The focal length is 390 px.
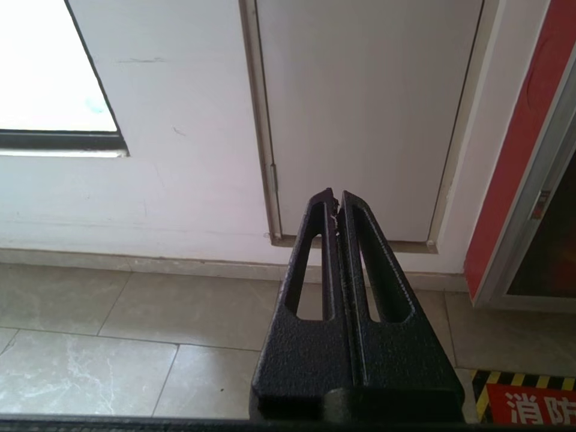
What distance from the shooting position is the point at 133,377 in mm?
1245

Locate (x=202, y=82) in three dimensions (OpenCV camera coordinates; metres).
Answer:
(-0.216, -0.342, 1.014)

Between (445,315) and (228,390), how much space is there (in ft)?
2.455

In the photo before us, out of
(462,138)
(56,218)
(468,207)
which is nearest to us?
(462,138)

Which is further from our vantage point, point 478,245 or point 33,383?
point 33,383

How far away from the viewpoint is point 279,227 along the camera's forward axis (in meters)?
1.355

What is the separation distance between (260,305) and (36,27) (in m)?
1.052

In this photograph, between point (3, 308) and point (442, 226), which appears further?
point (3, 308)

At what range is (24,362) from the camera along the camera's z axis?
132.9 centimetres

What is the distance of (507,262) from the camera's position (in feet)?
3.326

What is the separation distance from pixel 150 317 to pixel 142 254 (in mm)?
247

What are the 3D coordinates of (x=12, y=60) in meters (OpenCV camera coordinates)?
(-0.780, -0.443, 1.144)

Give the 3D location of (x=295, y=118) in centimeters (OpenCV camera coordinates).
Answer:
(2.3, -26.8, 107.6)

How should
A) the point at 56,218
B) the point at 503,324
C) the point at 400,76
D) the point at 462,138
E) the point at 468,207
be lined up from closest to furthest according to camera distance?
the point at 400,76 → the point at 462,138 → the point at 468,207 → the point at 503,324 → the point at 56,218

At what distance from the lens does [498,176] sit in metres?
1.001

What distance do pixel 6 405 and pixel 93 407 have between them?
0.279 metres

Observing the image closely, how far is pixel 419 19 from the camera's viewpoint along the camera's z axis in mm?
868

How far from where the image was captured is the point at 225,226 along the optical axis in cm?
134.4

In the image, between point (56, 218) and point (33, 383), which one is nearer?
point (33, 383)

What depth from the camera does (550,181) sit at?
0.839 meters

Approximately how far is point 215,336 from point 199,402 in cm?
21.7

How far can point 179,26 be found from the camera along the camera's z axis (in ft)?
3.054

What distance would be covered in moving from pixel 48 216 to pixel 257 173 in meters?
0.839
